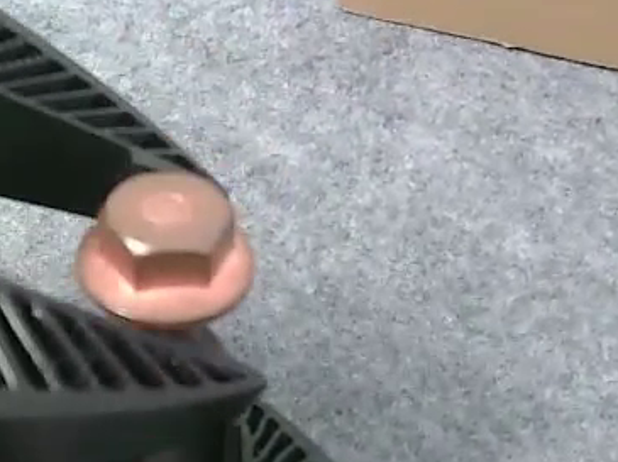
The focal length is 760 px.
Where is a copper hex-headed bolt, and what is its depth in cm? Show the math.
Position in the image: (165, 259)
Opposite edges: (80, 250), (249, 250)
Size in the image = 249 - 80 = 169 px
Physical size ≈ 2.0 cm
Depth = focal length × physical size / size in the image = 760 × 2.0 / 169 = 9.0 cm
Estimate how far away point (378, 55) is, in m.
0.290
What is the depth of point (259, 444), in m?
0.113
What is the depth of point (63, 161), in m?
0.102
